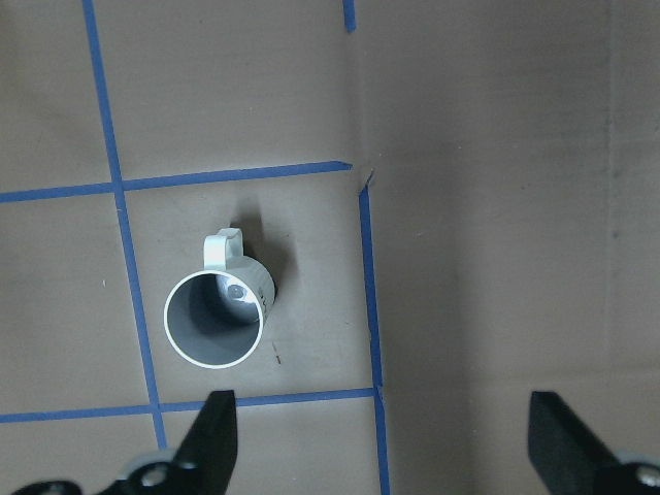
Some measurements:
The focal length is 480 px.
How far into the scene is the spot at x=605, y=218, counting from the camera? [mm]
466 millimeters.

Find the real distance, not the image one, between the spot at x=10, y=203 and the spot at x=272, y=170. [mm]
260 millimeters.

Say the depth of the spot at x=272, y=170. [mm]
460 millimeters.

